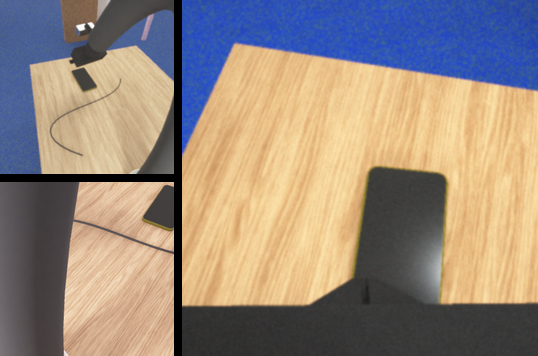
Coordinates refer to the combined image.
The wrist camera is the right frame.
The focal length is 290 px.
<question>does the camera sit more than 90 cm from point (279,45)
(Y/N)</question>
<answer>Y</answer>
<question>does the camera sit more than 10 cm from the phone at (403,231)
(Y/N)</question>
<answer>Y</answer>
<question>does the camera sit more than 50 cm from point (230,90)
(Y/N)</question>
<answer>N</answer>
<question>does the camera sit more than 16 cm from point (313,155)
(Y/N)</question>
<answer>Y</answer>
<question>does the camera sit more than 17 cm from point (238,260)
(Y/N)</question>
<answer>Y</answer>
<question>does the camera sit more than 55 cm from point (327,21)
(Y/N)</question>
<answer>Y</answer>
